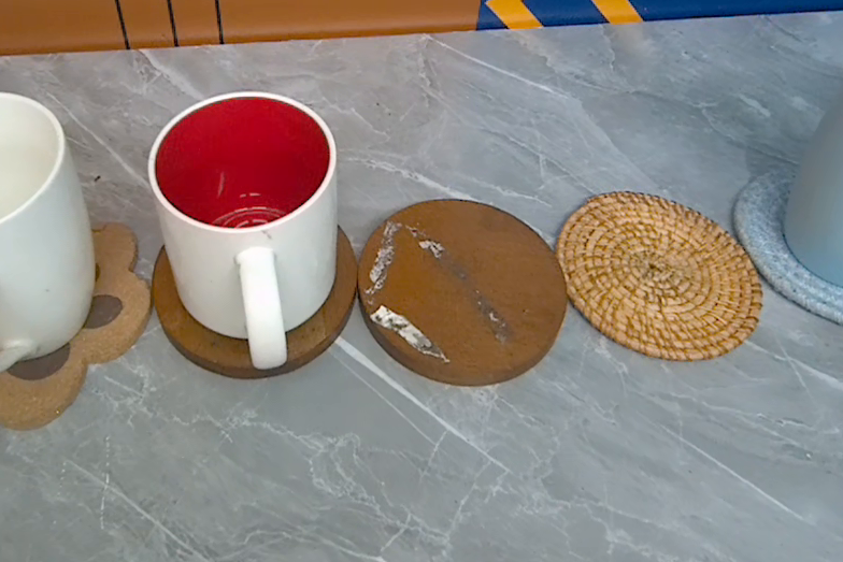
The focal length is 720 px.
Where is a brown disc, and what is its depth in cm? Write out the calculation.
Location: (460, 292)
Endpoints: (359, 292), (565, 292)
Span in the image = 565 - 359 = 206 px
Physical span ≈ 10.7 cm
Depth = focal length * physical span / span in the image = 720 * 10.7 / 206 = 37.4 cm
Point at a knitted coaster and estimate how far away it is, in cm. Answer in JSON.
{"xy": [833, 302], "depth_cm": 37.9}
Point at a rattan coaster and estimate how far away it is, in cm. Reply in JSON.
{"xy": [661, 279], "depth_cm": 39.1}
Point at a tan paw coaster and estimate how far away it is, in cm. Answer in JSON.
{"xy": [30, 395], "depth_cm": 34.6}
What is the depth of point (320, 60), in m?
0.523
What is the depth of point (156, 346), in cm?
37.1
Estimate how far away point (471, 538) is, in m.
0.310
